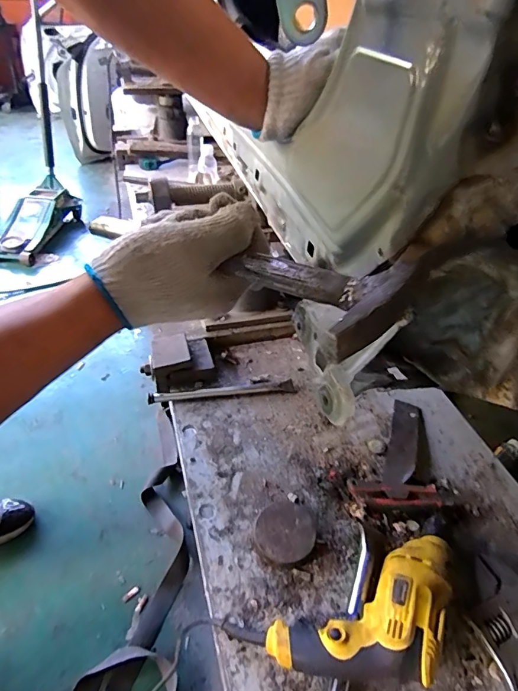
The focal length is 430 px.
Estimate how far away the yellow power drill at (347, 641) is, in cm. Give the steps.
Opposite edges: (268, 628), (444, 628)
Real span ~ 19.6 cm
Apparent span = 444 - 268 = 176 px
Distance from the camera = focal length * real span / apparent span = 430 * 19.6 / 176 = 47.9 cm
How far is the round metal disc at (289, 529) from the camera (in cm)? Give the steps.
Opposite edges: (285, 500), (285, 566)
Real span ~ 8.9 cm
Apparent span = 566 - 500 = 66 px
Distance from the camera = focal length * real span / apparent span = 430 * 8.9 / 66 = 58.0 cm
